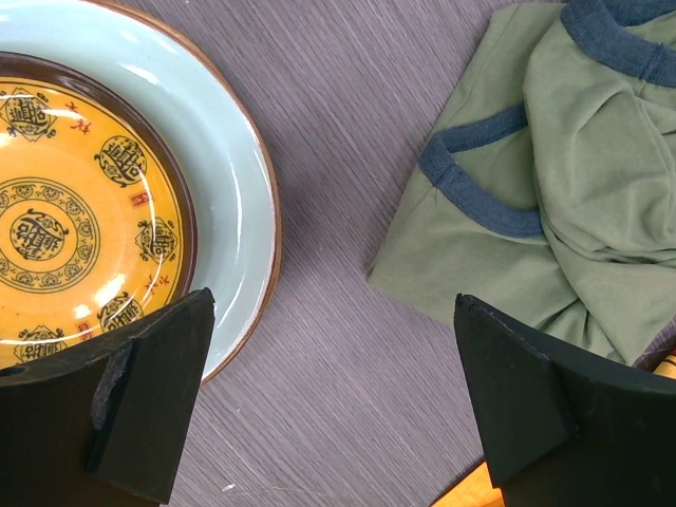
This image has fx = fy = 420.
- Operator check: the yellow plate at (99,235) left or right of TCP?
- Left, I think.
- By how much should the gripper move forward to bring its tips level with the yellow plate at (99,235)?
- 2.0 inches in the pointing direction.
